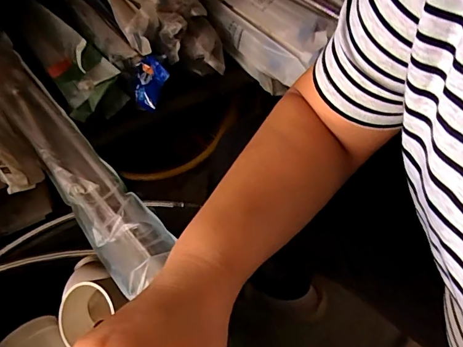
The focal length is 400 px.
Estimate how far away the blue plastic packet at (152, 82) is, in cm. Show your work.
Edges: (154, 54), (150, 110)
True span ≈ 7.4 cm
Span in the image = √((154 - 150)² + (110 - 54)²) = 56 px
Distance from the camera = focal length · true span / span in the image = 400 · 7.4 / 56 = 52.9 cm
